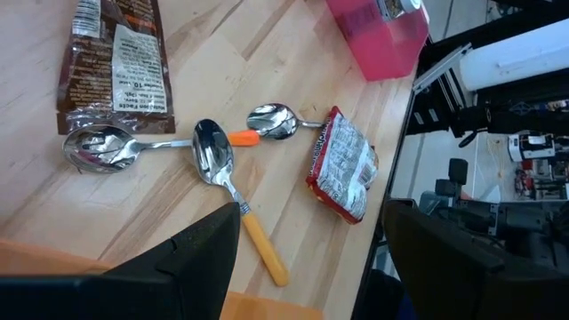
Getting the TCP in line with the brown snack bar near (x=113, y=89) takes 13.8 centimetres left and 3.4 centimetres up.
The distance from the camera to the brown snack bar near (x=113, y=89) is 20.9 centimetres.
